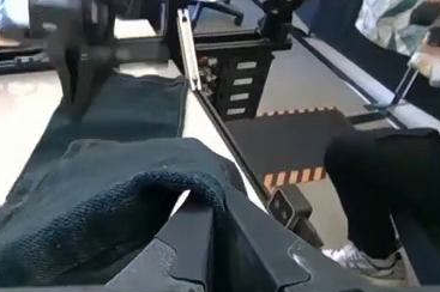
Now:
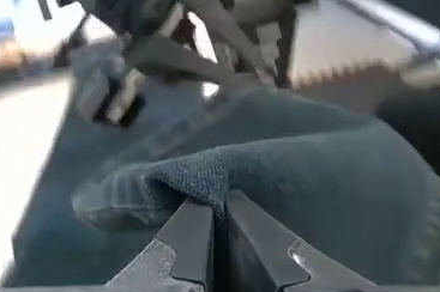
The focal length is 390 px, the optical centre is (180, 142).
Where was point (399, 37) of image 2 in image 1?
[355, 90]
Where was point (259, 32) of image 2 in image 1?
[238, 68]
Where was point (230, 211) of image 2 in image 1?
on the gripper
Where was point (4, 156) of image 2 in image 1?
[2, 134]
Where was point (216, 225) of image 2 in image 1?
on the gripper
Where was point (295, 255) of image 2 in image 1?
on the gripper
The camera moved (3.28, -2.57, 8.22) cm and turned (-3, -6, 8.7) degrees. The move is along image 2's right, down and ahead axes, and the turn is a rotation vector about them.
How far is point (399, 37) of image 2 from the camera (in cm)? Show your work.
Same point in image 1: (355, 90)
Lens distortion: small
With the camera's turn undone = (355, 90) rotated by (3, 6, -8.7) degrees = (396, 35)
Parallax in x = 396 - 399 = -3 px, too small to triangulate
Depth by eye: about 208.6 cm
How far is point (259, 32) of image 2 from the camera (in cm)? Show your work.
Same point in image 1: (238, 68)
Lens distortion: small
With the camera's turn undone = (238, 68) rotated by (3, 6, -8.7) degrees = (267, 34)
Parallax in x = 267 - 259 = 8 px, too small to triangulate
Depth by eye: about 72.7 cm
